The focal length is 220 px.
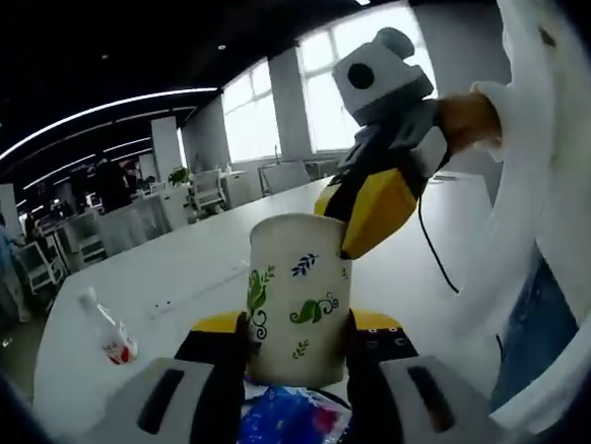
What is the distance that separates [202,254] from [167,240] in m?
0.32

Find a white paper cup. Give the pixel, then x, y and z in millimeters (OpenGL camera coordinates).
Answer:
(300,291), at (2, -31, -93)

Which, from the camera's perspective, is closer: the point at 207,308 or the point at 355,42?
the point at 207,308

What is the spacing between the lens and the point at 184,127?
558.4cm

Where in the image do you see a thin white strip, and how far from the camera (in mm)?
(193, 293), 447 mm

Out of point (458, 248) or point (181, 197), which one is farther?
point (181, 197)

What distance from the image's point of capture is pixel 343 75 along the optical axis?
14.6 centimetres

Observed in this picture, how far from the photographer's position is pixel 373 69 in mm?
127

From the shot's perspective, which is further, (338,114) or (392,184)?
(338,114)

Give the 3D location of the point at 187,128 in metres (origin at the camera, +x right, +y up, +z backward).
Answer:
(-3.299, 2.825, -5.489)

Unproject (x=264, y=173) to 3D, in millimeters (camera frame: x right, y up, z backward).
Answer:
(-226, 354, -1525)

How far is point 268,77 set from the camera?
2.95 metres

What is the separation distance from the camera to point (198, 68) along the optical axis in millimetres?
2798

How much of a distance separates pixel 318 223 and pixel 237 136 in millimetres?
4404

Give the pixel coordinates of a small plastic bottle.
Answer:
(109, 331)

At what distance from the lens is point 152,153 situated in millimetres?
4601

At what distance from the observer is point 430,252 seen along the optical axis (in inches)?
17.83

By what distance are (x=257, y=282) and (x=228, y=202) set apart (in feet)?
11.35

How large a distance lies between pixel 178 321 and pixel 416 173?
0.46 m

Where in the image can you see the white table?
(168, 269)

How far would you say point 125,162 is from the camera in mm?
4406
